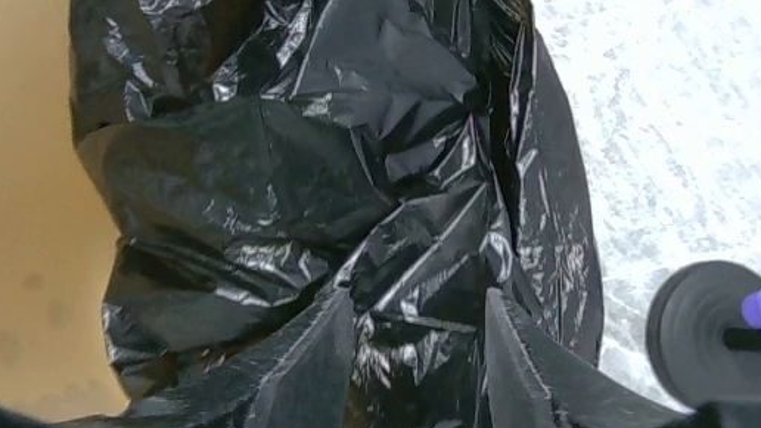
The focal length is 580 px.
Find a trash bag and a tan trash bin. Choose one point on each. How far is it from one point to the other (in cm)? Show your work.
Trash bag: pixel (319, 101), depth ~ 14.2 cm
Tan trash bin: pixel (34, 241), depth ~ 29.1 cm
Difference across the image ~ 17.9 cm
Depth difference = 29.1 - 14.2 = 14.9 cm
Distance = sqrt(difference across the image**2 + depth difference**2) = sqrt(17.9**2 + 14.9**2) = 23.3 cm
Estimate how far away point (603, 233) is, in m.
0.433
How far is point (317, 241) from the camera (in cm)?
14.8
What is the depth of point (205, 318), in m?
0.154
